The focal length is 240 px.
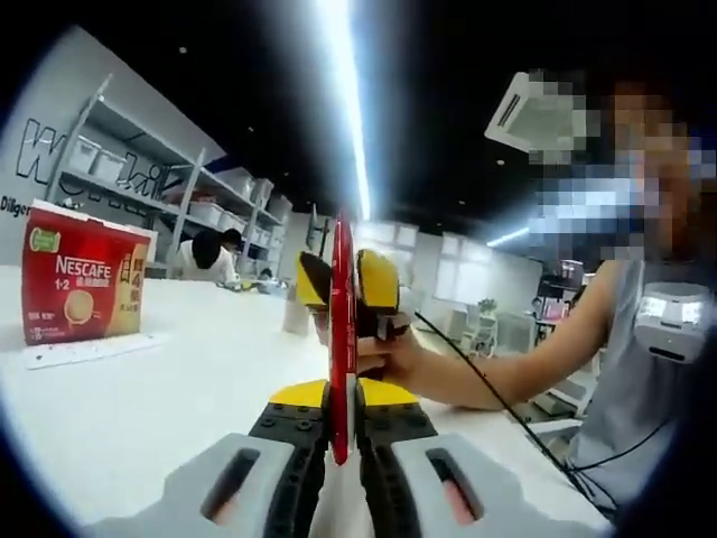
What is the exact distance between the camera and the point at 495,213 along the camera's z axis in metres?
3.518

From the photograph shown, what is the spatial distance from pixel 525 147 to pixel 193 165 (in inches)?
133.65

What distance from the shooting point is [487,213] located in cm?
361.8

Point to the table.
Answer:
(134,393)

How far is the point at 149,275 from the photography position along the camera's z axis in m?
1.829

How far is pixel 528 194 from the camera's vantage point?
2543mm

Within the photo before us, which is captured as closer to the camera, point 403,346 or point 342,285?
point 342,285

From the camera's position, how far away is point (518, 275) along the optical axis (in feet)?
13.992

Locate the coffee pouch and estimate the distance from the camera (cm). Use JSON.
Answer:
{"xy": [341, 336], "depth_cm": 10.6}

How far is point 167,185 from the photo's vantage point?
2019mm

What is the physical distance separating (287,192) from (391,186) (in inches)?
86.40

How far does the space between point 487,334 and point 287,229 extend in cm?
425.8

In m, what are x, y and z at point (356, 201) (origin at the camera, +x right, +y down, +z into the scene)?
(0.126, -1.396, 4.479)

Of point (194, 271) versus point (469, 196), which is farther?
point (469, 196)

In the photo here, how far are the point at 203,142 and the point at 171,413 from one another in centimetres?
357.3

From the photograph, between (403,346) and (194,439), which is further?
(403,346)

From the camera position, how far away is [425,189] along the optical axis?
3503 mm

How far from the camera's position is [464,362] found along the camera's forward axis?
0.270m

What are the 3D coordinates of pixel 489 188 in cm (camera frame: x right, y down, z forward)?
(199.9, -120.9, 283.5)
